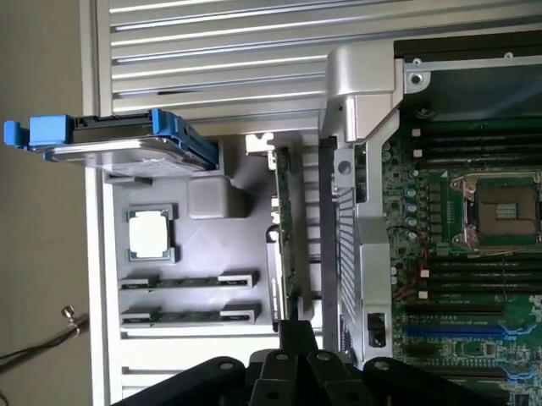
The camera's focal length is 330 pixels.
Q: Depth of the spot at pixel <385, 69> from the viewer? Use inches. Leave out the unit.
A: 8
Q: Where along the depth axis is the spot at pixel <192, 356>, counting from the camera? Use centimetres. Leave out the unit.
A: 37
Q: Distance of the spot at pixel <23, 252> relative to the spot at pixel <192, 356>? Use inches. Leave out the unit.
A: 51
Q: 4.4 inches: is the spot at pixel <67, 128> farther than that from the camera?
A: Yes
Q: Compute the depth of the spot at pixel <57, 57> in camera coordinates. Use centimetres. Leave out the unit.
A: 128
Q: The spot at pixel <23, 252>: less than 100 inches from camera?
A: Yes
